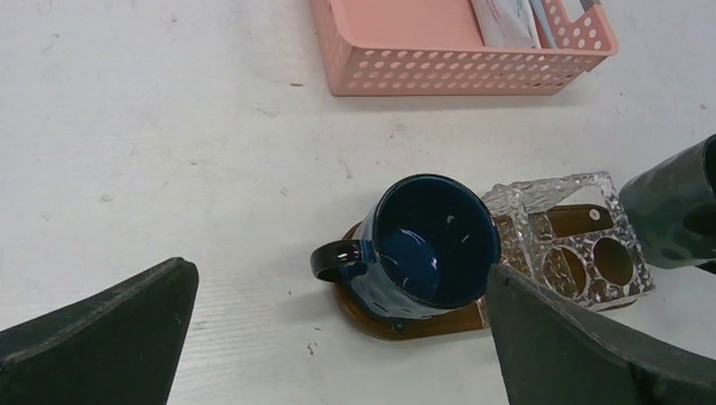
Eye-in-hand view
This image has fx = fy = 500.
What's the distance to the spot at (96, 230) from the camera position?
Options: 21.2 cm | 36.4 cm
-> 36.4 cm
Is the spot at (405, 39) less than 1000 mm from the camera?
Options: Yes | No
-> Yes
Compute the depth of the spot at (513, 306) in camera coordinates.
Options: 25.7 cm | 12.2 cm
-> 12.2 cm
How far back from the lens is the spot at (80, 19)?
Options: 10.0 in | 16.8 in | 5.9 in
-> 16.8 in
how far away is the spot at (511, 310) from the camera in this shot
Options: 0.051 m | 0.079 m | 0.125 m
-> 0.125 m
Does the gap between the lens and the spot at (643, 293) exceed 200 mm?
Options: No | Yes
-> Yes
